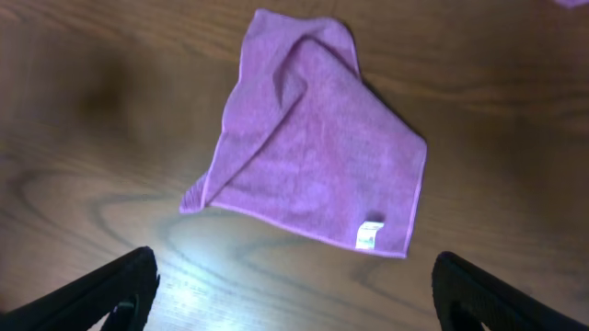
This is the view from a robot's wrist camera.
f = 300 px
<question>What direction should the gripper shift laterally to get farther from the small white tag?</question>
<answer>left</answer>
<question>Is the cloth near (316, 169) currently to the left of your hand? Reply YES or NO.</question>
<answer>NO</answer>
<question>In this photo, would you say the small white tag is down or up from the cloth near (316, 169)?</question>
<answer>down</answer>
